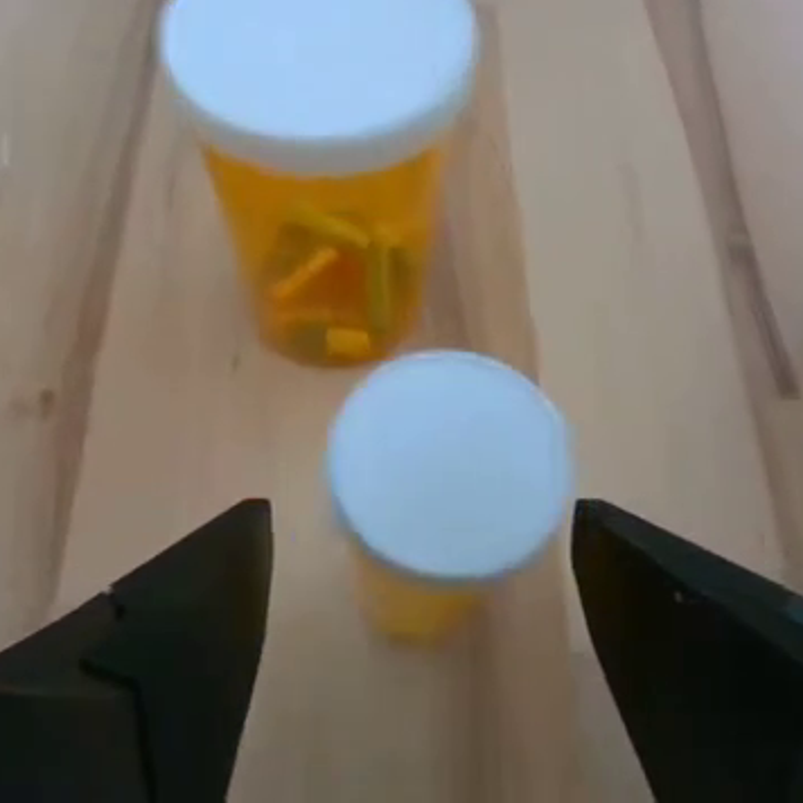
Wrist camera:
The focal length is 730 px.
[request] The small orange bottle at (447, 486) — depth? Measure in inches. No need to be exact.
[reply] 3in
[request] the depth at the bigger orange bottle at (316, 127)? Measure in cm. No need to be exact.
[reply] 10cm
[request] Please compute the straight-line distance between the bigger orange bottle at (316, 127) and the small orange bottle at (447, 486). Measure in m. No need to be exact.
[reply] 0.05m
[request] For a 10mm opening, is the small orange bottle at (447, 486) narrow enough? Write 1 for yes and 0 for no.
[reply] 0
